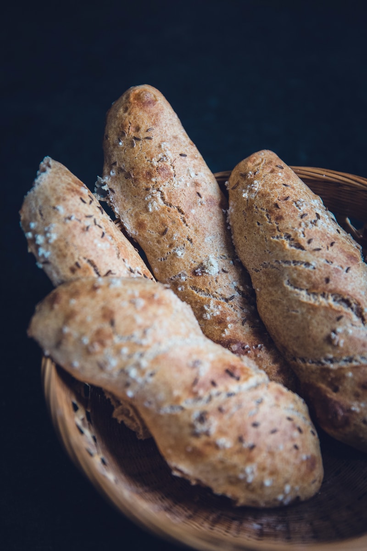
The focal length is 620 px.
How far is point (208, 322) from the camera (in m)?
0.309
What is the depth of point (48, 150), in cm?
42.1
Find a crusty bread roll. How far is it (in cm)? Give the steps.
Location: (182, 222)
Endpoints: (116, 101), (288, 387)
Span in the image = √((288 − 116)² + (387 − 101)²) = 334 px
Real span ≈ 17.0 cm
Depth = focal length × real span / span in the image = 620 × 17.0 / 334 = 31.6 cm
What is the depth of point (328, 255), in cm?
29.5
